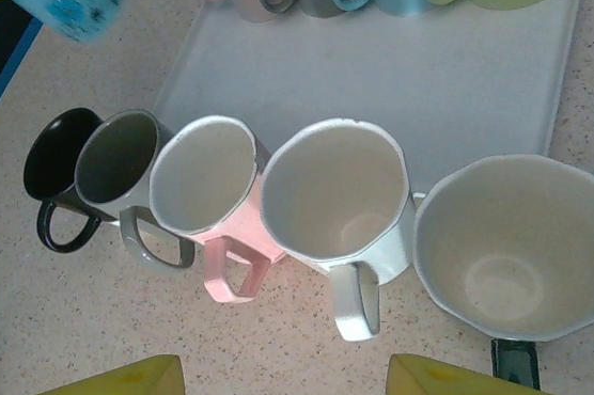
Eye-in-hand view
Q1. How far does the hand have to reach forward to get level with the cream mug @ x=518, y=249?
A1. 154 mm.

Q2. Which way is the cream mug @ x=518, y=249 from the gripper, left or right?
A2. Right.

